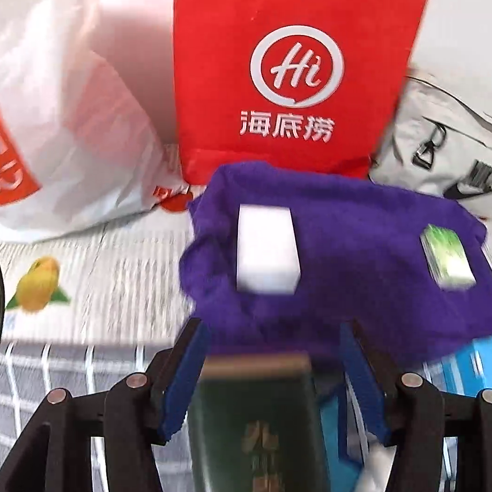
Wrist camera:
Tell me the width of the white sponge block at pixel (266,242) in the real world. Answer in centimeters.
5.2
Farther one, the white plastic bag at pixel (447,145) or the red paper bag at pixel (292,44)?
white plastic bag
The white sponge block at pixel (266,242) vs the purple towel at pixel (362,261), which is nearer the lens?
white sponge block
